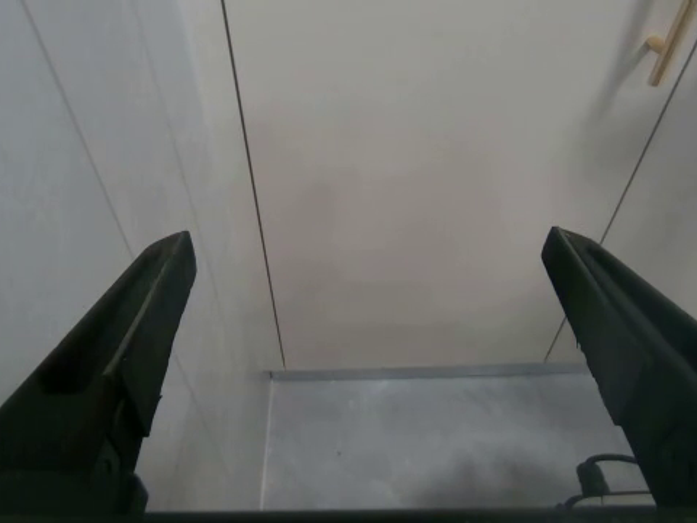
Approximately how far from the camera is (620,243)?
0.593 meters

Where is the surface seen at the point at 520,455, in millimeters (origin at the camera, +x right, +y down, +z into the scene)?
(254, 287, 702)

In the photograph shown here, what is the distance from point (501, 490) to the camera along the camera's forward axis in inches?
26.33

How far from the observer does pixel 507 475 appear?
0.682 meters

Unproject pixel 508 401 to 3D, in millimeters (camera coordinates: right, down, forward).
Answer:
(254, 223, 755)

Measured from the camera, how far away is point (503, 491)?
66.8cm

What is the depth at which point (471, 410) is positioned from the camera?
0.743m

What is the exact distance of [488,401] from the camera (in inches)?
29.66

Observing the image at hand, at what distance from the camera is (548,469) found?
68.9 cm

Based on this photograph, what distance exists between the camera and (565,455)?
704 mm

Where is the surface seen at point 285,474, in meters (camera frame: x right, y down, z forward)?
(-0.090, 0.303, 0.667)

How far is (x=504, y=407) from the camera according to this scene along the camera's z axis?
29.50 inches
